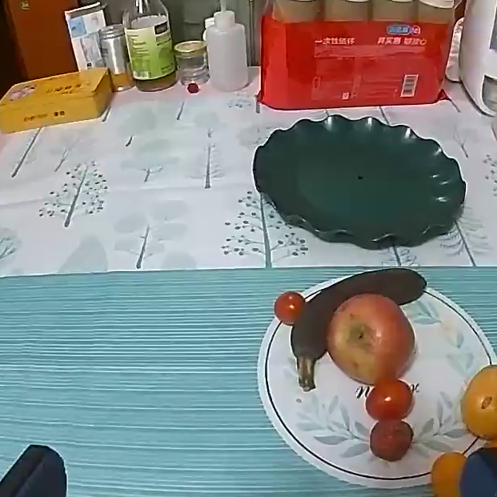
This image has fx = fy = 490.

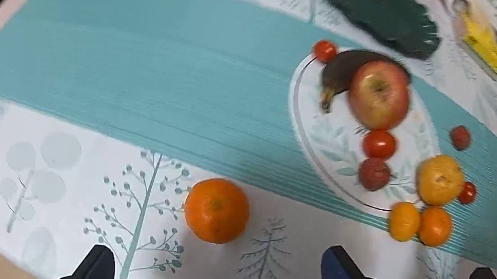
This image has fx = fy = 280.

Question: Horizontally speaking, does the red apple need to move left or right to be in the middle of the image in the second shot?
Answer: Left

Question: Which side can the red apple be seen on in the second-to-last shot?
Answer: Right

